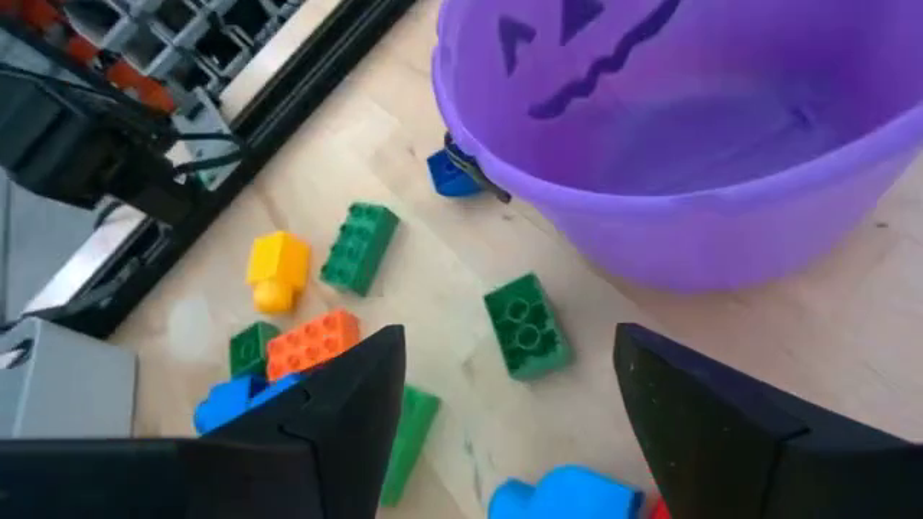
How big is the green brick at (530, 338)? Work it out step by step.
Actual span ≈ 5.2 cm
Opposite edges: (507, 284), (546, 374)
Span in the image = √((546 - 507)² + (374 - 284)²) = 98 px
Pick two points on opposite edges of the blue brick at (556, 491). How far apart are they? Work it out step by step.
Actual span ≈ 6.4 cm
Opposite edges: (495, 491), (641, 491)
Span in the image = 641 - 495 = 146 px
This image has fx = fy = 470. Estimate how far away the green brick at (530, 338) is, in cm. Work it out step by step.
Depth = focal length × actual span / span in the image = 470 × 5.2 / 98 = 24.9 cm
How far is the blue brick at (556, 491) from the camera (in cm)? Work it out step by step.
Depth = focal length × actual span / span in the image = 470 × 6.4 / 146 = 20.6 cm
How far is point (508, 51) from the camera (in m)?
0.221
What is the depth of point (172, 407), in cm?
37.6
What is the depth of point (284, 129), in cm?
45.3
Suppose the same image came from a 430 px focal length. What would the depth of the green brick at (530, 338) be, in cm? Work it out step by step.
Depth = focal length × actual span / span in the image = 430 × 5.2 / 98 = 22.8 cm
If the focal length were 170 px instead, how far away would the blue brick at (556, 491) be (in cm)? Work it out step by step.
Depth = focal length × actual span / span in the image = 170 × 6.4 / 146 = 7.5 cm
